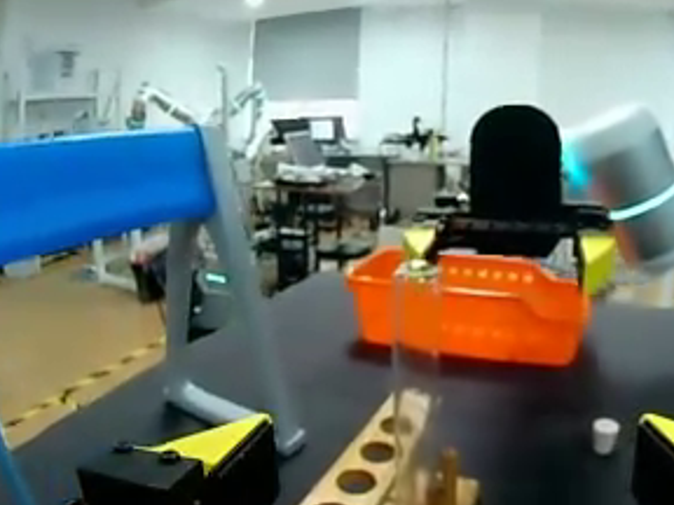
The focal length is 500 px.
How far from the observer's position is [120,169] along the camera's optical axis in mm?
309

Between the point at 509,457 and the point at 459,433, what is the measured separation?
0.179ft

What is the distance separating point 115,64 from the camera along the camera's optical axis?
4619 mm

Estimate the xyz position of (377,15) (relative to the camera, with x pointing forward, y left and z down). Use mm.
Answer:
(5358, -374, -2772)

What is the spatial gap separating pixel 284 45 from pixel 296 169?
419.5cm

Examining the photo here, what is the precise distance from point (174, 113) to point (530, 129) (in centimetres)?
279.5

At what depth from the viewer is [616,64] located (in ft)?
14.129

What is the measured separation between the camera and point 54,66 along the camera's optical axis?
3929mm

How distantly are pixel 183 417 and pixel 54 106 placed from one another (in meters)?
4.738

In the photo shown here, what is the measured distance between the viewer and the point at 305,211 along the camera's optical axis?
3.326 m

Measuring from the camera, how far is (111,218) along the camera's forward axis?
0.982ft

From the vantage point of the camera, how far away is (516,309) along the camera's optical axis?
51.5 centimetres

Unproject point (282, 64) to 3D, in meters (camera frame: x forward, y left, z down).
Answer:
(6.093, 0.789, -2.393)

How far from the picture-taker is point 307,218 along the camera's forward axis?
3321 millimetres

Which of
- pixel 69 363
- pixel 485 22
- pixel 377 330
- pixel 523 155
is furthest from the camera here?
pixel 485 22

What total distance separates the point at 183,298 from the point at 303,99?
594.2 cm

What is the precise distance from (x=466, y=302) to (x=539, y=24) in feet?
16.717

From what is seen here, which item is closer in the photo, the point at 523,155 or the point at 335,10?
the point at 523,155

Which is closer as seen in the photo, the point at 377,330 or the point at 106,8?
the point at 377,330

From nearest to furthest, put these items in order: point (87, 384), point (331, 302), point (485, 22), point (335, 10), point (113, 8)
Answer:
1. point (331, 302)
2. point (87, 384)
3. point (113, 8)
4. point (485, 22)
5. point (335, 10)

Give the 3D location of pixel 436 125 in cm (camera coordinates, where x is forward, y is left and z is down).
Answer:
(532.1, -107.5, -141.9)

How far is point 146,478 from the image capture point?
0.074 m

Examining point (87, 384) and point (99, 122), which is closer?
point (87, 384)
